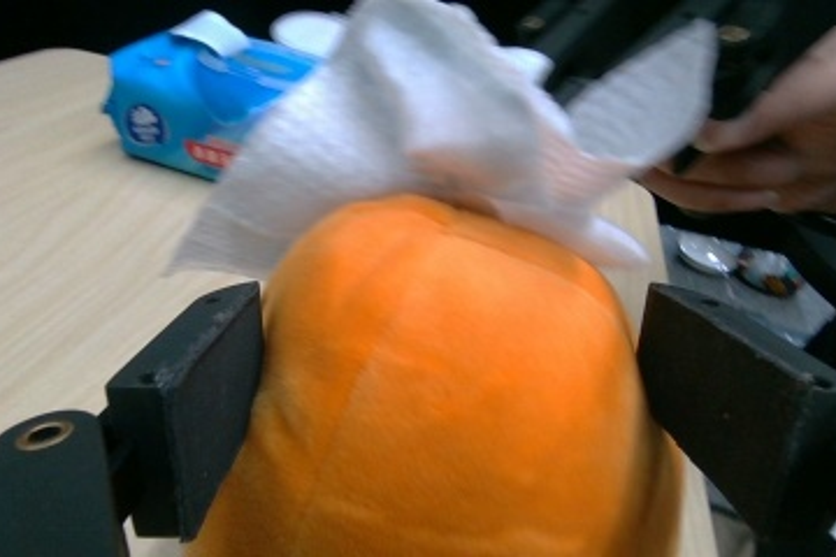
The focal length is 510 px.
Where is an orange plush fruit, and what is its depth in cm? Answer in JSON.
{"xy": [456, 437], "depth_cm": 7.6}
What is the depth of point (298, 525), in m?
0.075
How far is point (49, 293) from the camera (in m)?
0.251
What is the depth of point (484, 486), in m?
0.075
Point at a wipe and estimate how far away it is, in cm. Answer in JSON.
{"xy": [414, 117], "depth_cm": 10.5}
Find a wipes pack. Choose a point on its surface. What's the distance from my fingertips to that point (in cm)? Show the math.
Where the fingertips would meet: at (449, 312), depth: about 11.4 cm
Wipes pack: at (203, 75), depth: about 31.9 cm
Forward = object depth - fingertip depth = 31.9 - 11.4 = 20.5 cm
Right of the fingertips: about -13.9 cm
Down from the fingertips: about -13.7 cm
Distance = sqrt(forward^2 + right^2 + down^2) = sqrt(20.5^2 + (-13.9)^2 + (-13.7)^2) = 28.3 cm
